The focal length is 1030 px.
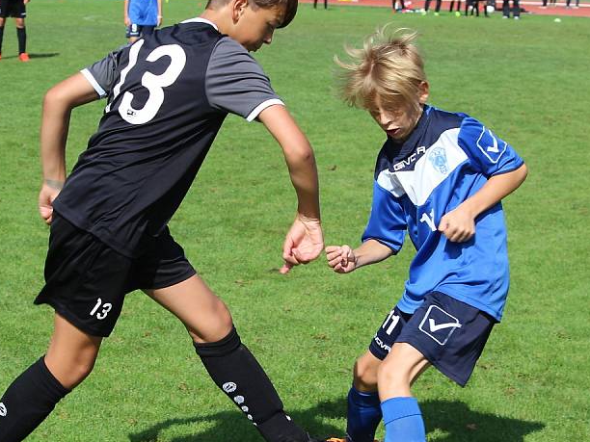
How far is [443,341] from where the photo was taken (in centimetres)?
403

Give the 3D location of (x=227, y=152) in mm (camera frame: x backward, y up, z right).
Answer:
(-11613, 770, -765)

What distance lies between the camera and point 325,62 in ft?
64.3

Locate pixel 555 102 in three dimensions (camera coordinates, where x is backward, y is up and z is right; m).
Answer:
(-15.39, 1.75, 3.84)

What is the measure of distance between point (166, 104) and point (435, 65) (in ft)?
52.5

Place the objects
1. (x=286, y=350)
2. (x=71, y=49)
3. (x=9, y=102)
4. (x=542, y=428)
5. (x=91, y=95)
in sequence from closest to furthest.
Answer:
(x=91, y=95) → (x=542, y=428) → (x=286, y=350) → (x=9, y=102) → (x=71, y=49)

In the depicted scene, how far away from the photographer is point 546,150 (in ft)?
39.7

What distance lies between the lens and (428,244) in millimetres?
4260

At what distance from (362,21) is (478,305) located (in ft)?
88.9

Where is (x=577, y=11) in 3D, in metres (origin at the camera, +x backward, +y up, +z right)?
(-41.32, 8.29, 11.16)

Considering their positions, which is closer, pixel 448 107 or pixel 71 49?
pixel 448 107

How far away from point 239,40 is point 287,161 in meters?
0.55

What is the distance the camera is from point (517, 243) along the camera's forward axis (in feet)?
28.2

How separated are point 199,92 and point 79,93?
1.73 ft

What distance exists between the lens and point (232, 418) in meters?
5.23

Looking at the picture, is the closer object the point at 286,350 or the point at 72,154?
the point at 286,350

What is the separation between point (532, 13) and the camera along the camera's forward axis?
3804 cm

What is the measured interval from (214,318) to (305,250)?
62 centimetres

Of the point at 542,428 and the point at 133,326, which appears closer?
the point at 542,428

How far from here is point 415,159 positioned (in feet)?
14.0

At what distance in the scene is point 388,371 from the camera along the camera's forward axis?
13.1 feet

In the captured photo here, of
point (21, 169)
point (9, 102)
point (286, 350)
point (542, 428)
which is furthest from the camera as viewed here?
point (9, 102)

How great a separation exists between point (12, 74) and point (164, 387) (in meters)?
12.3
